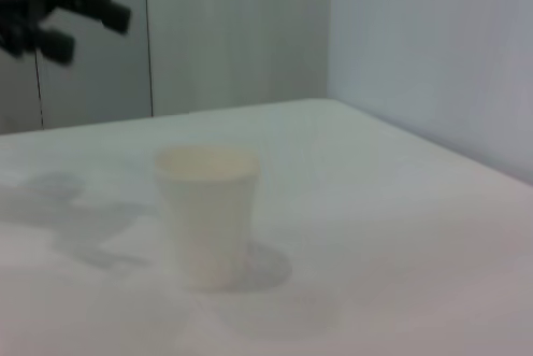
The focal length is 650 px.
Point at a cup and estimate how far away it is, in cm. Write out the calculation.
Position in the image: (206, 213)
Edge pixels: (206, 144), (206, 287)
Apparent size = 287 - 144 = 143 px
Physical size ≈ 9.6 cm
Distance = focal length · physical size / apparent size = 650 · 9.6 / 143 = 43.6 cm
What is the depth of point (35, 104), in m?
1.680
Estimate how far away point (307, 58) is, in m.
1.089
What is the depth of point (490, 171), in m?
0.635
